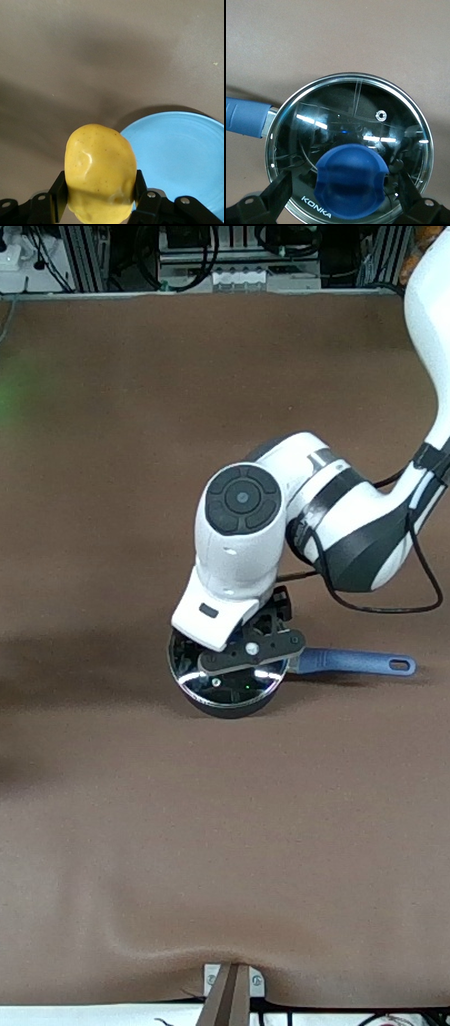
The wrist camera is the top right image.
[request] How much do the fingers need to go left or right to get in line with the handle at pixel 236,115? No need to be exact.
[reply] 11 cm left
